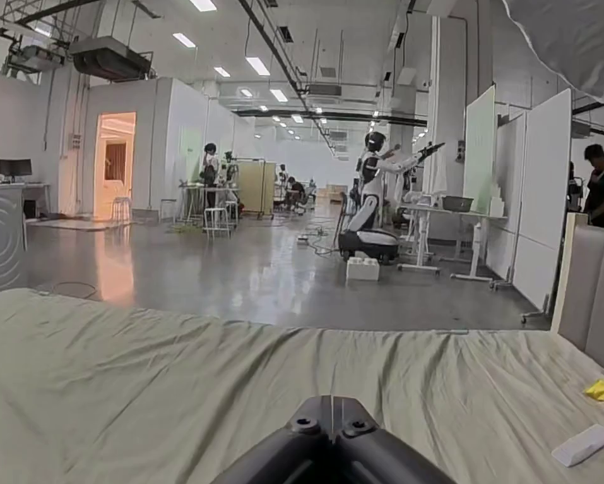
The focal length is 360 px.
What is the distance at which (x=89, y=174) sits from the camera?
22.202 ft

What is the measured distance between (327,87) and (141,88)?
3.941 m

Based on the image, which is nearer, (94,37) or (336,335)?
(336,335)

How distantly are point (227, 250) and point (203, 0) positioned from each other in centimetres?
346.2

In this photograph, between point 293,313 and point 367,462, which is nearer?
point 367,462

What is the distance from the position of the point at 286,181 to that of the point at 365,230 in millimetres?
3221

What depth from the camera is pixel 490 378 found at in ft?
2.277

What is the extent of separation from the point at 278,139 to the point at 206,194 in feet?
6.810

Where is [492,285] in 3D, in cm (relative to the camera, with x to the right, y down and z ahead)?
(195.2, 44.5, 332.1)

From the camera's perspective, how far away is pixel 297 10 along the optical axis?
6306 millimetres

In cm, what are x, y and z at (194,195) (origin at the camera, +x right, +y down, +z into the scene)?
(-207.6, -89.1, 671.4)

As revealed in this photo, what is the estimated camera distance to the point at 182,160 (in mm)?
7155

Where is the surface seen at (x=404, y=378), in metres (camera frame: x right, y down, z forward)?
(0.217, 0.296, 0.717)

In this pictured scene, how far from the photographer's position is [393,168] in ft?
13.003

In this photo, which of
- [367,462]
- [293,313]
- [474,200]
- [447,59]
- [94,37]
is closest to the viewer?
[367,462]

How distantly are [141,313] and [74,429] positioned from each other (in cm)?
55.4

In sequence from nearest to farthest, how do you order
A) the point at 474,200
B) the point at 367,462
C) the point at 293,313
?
the point at 367,462
the point at 293,313
the point at 474,200

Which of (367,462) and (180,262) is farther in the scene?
(180,262)

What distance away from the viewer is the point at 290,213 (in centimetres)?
701.1

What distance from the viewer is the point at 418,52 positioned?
6.220 metres

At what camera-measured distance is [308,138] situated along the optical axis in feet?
23.611

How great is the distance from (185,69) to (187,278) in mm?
5844

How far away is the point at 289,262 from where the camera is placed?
4.178 meters
